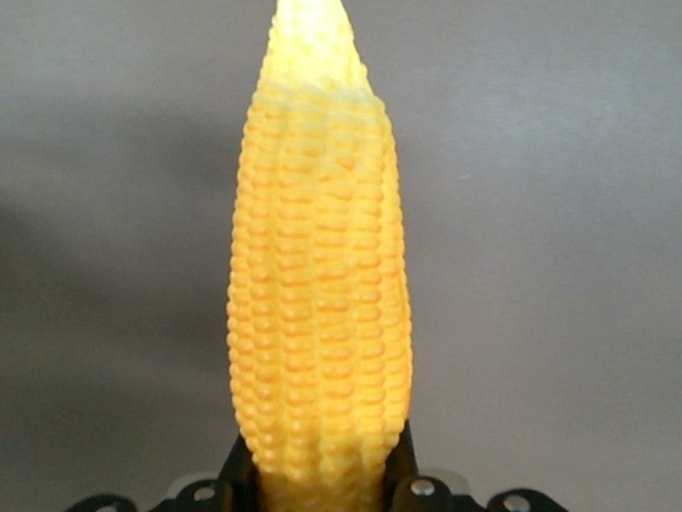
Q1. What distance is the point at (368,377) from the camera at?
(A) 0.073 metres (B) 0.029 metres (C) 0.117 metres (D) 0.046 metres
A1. C

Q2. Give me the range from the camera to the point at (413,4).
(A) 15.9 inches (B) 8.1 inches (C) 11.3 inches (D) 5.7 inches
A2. C

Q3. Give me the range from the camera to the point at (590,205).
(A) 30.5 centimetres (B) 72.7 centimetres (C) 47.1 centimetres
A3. A

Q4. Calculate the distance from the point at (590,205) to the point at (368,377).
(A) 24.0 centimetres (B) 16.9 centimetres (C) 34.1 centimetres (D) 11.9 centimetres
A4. A

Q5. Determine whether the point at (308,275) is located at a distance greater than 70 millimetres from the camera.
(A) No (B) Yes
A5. B

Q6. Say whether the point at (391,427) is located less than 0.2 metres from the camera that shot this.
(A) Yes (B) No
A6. A

